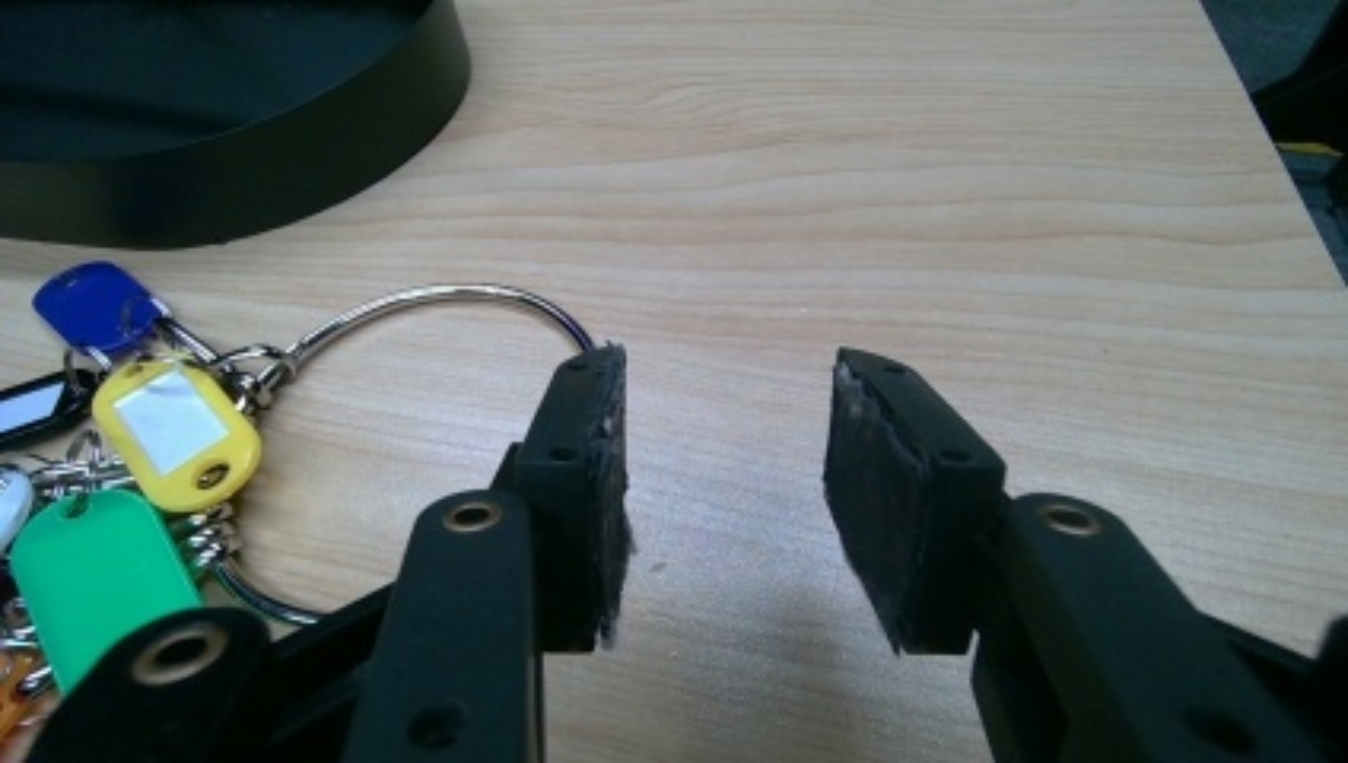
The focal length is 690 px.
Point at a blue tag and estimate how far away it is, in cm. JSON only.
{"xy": [96, 303], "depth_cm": 17.2}
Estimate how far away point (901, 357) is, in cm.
15.6
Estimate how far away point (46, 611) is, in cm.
11.8
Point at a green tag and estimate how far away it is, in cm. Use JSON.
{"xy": [96, 564], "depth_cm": 12.3}
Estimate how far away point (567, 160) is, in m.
0.21
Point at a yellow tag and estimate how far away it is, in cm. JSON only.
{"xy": [179, 433], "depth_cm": 13.9}
